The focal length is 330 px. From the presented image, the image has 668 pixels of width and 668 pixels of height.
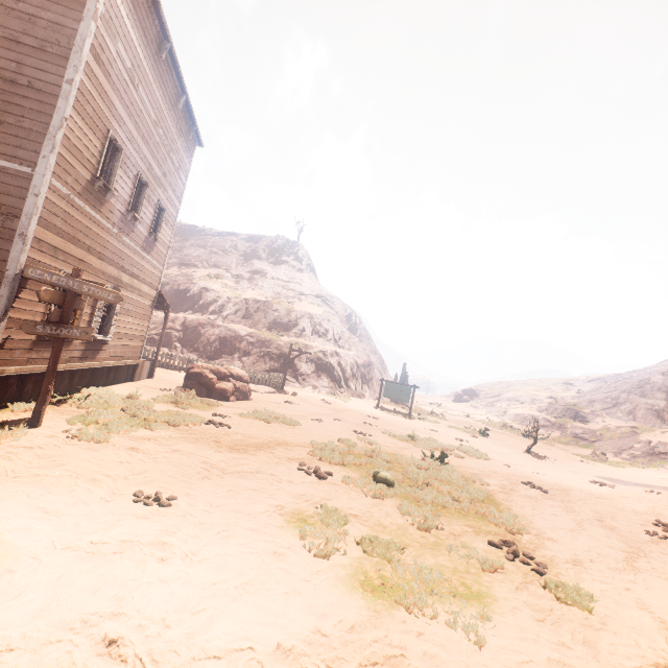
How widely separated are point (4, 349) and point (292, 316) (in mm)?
23992

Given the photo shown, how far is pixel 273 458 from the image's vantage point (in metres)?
7.93

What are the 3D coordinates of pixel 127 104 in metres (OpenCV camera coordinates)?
(-5.63, -6.25, 9.12)

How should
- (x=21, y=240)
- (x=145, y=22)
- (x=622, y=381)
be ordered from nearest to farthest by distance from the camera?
(x=21, y=240) < (x=145, y=22) < (x=622, y=381)

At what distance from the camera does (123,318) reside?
1178 cm

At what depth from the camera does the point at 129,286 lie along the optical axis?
462 inches

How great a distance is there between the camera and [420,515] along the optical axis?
6312mm

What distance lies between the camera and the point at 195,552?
3973 millimetres

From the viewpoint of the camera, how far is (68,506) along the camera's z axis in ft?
14.4

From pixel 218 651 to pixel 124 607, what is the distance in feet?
3.25

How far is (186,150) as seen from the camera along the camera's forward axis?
14.1 meters

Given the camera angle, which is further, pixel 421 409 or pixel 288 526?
pixel 421 409

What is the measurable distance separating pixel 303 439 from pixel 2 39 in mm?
11436

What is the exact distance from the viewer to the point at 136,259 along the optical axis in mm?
11711

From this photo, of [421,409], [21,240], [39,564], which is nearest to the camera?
[39,564]

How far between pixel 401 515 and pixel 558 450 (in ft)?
67.3

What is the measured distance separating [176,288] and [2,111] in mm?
27263

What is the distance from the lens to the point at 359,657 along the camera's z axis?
297 cm

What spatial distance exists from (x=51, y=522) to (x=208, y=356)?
20.3m

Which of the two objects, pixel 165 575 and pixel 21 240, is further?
pixel 21 240

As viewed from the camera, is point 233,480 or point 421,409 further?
point 421,409

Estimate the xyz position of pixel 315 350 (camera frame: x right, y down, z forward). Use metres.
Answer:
(-1.48, 1.31, 27.03)

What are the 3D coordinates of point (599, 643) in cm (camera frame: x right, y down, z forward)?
(306, 356, 384)
